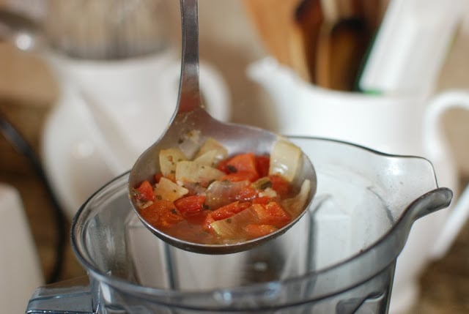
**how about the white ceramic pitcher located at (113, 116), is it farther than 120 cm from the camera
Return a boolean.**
false

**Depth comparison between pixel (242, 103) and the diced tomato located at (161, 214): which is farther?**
Pixel (242, 103), by depth.

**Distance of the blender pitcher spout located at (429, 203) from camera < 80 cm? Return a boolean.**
true

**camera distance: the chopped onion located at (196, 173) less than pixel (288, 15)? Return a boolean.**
true

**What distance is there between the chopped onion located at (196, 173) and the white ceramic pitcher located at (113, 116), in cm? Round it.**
Straight line: 29 cm.

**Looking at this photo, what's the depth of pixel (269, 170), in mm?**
Pixel (269, 170) sits about 485 mm away.

